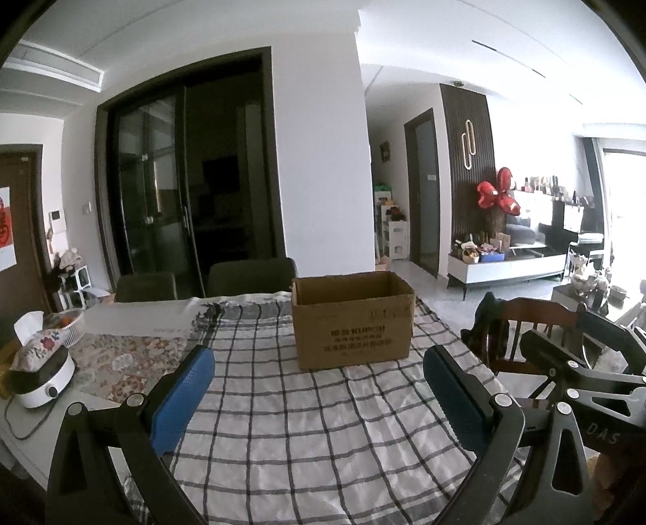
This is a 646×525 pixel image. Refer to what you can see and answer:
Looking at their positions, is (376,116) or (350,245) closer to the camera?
(350,245)

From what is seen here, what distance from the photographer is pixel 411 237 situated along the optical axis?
3710 mm

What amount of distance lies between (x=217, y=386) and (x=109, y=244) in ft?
6.432

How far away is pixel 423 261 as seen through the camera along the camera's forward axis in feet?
11.316

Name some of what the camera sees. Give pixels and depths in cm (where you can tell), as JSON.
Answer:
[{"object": "floral tissue cover", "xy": [39, 350]}, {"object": "checked tablecloth", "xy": [305, 427], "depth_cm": 33.7}, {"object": "basket", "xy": [71, 329]}, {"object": "open brown cardboard box", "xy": [353, 329], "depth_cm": 45.7}]

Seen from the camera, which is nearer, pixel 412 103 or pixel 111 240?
pixel 111 240

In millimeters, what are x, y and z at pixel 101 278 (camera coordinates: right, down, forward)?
(-1919, 107, 1565)

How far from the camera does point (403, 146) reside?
3.447 m

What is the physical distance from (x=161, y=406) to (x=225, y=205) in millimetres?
1850

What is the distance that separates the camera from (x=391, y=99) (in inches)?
109.08

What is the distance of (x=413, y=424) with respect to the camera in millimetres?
319

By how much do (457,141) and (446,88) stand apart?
2.130ft

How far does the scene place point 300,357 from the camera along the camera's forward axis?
0.470m

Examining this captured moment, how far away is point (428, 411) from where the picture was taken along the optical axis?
1.116ft

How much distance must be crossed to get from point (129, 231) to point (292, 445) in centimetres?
210.4

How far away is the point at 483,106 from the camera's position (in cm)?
212.4

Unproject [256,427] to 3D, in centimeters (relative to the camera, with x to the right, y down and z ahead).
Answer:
(-10.8, 26.5, 33.7)

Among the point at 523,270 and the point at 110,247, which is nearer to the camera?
the point at 110,247
